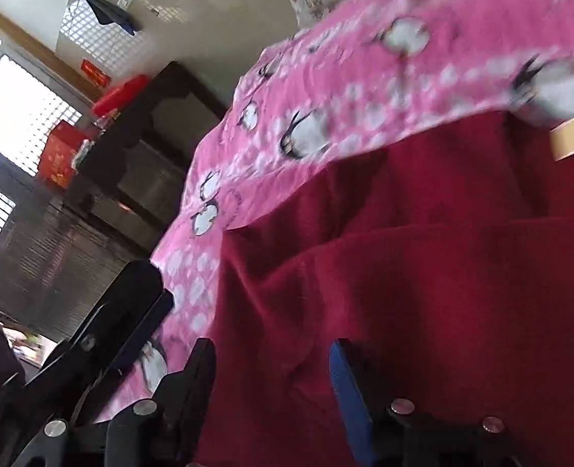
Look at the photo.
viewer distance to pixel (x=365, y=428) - 0.07 m
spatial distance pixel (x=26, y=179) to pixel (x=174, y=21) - 1.41 m
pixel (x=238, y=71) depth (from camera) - 1.46 m
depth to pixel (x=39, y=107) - 1.62 m
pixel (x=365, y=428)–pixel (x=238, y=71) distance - 1.68 m
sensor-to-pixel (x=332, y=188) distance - 0.18 m
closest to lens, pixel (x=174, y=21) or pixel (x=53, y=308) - Pixel (x=174, y=21)
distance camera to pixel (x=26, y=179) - 1.56 m
